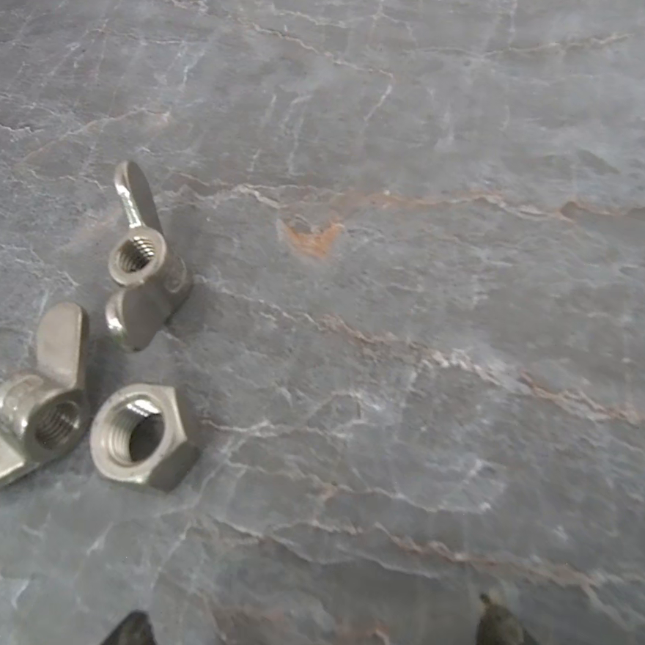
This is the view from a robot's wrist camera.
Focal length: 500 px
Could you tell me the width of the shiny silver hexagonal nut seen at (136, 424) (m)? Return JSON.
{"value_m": 0.027}
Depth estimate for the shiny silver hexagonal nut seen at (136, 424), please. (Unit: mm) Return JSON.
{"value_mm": 133}
